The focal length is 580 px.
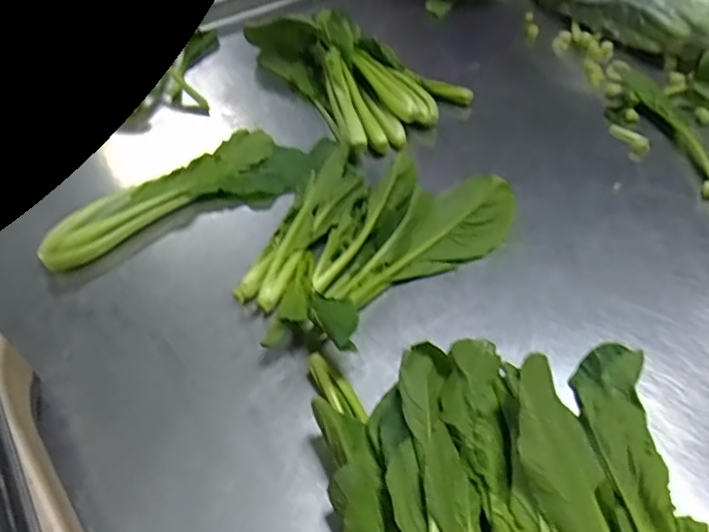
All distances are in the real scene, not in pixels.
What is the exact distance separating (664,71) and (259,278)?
646mm

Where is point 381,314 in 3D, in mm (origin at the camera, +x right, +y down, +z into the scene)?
(25, 45, 538)

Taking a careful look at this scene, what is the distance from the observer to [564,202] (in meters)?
0.63

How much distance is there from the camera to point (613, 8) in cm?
84.7

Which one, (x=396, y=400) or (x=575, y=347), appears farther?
(x=575, y=347)

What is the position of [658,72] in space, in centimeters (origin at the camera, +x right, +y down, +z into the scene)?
(41.6, -26.5, 79.6)

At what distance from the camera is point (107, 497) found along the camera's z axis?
43.6 centimetres

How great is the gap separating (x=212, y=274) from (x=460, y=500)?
0.33 meters

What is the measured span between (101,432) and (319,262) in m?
0.24

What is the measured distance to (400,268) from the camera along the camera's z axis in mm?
563

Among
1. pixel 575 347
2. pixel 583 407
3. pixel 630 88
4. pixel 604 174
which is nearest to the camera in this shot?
pixel 583 407

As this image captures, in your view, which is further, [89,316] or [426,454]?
[89,316]

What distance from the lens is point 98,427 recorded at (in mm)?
474

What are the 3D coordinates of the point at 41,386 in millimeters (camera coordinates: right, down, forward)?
(-265, 102, 492)

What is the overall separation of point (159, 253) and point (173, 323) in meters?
0.10

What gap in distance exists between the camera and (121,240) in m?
0.61

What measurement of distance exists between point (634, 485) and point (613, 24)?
0.71 meters

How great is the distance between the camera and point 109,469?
1.483ft

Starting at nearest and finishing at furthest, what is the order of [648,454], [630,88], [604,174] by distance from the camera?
[648,454]
[604,174]
[630,88]

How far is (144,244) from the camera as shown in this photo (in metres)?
0.62

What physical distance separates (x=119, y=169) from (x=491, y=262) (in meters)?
0.47

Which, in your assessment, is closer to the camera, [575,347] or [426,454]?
[426,454]

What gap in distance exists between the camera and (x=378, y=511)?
1.231 feet
